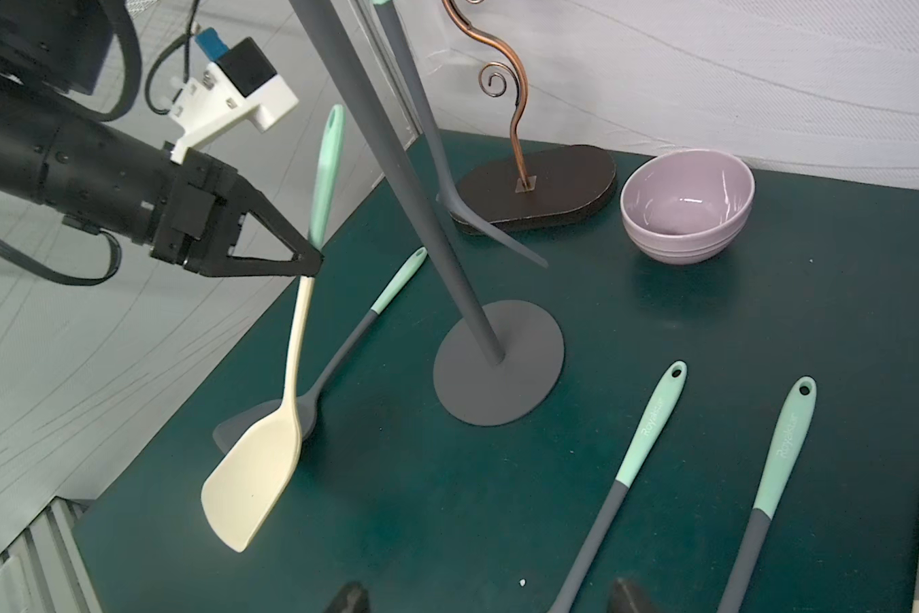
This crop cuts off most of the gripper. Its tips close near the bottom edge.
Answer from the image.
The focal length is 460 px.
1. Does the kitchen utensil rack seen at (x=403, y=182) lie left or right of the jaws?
left
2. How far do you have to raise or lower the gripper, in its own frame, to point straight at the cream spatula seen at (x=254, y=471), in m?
0.158 meters down
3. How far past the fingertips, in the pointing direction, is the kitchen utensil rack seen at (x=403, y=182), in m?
approx. 0.258 meters
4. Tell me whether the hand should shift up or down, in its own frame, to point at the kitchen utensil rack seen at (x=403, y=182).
up
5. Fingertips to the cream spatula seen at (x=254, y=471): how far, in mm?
approx. 328 millimeters
